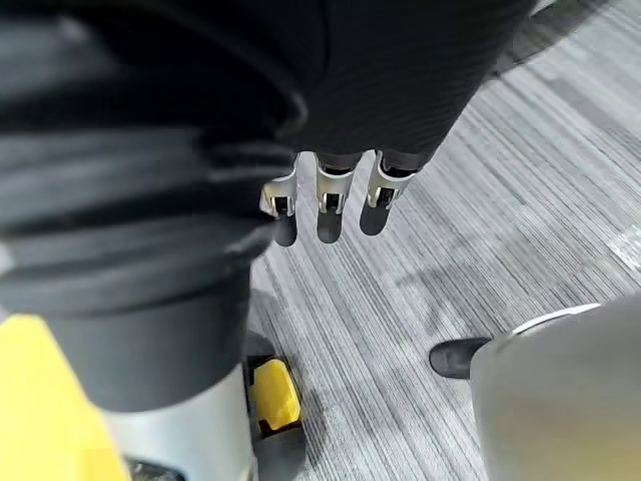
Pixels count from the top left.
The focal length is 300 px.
**What's the front-to-back distance from the spot at pixel (424,440) to the spot at pixel (546,69), relative to the camera? Roughly is fine.**
108 mm.

**Depth to the spot at pixel (51,444), please. Roughly is fine.**
251 mm.

**How far apart, point to point, are the spot at pixel (546,69) and the spot at pixel (583,177)? Roughly is fine.**
254 mm.

